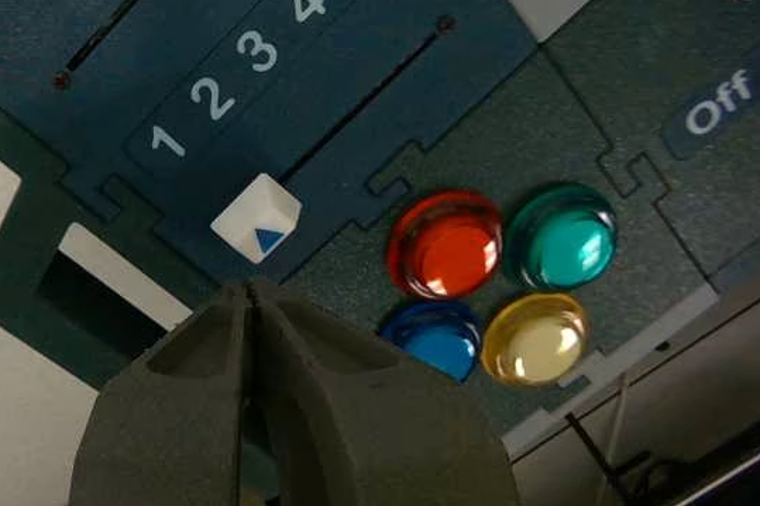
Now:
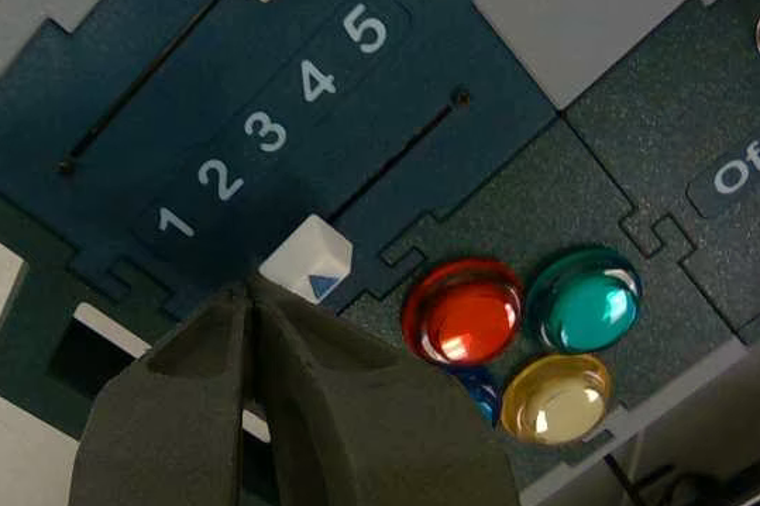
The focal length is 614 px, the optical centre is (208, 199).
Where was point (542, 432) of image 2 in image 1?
[521, 373]
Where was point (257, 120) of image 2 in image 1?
[249, 39]
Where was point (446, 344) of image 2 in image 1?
[428, 278]
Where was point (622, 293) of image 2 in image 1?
[599, 232]
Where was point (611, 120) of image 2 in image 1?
[589, 54]
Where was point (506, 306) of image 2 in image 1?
[488, 241]
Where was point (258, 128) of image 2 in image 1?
[250, 48]
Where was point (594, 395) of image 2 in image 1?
[571, 336]
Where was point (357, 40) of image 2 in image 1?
out of view
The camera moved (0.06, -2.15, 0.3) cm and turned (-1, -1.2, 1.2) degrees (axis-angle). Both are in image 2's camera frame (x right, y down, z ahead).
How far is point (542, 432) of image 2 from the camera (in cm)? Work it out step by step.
In image 1: (521, 373)
Lens distortion: small
Without the rotation = (521, 373) rotated by (1, 1.2, -1.2) degrees = (539, 357)
Shift in y = 357 - 432 = -75 px
Pixels from centre = 357 - 199 = 158 px
Depth = (focal length * move down - pixels from centre * move ahead) / shift = (614 * (-2.15) - 158 * 0.3) / (-75) = (-1320.1 - 47.4) / (-75) = -1367.5 / (-75) = 18.2 cm
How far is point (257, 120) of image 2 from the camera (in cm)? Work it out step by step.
In image 1: (249, 39)
Lens distortion: small
Without the rotation = (249, 39) rotated by (1, 1.2, -1.2) degrees = (259, 26)
Shift in y = 26 - 120 = -94 px
Pixels from centre = 26 - 199 = -173 px
Depth = (focal length * move down - pixels from centre * move ahead) / shift = (614 * (-2.15) - (-173) * 0.3) / (-94) = (-1320.1 - (-51.9)) / (-94) = -1268.2 / (-94) = 13.5 cm
